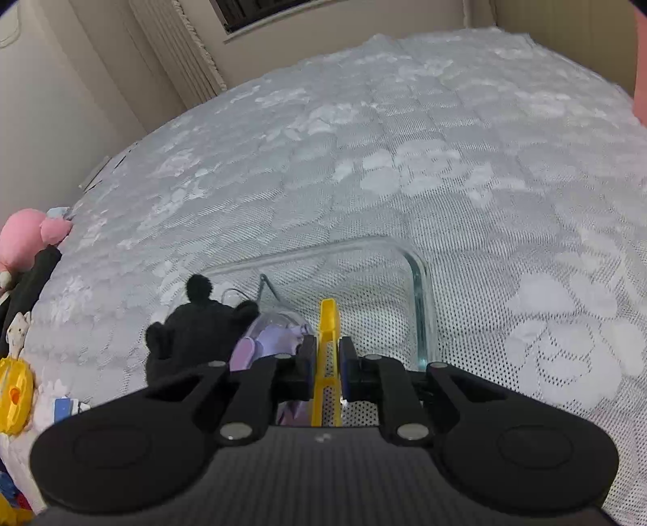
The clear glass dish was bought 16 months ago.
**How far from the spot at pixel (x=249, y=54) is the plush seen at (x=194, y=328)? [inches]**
78.9 inches.

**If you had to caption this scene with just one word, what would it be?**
Toys

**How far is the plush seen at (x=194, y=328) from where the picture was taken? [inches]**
6.5 inches.

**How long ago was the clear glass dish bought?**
16 months ago

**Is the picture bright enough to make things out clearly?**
Yes, it's well lit

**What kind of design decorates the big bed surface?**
It has a pale floral pattern on a grey, mesh-like background.

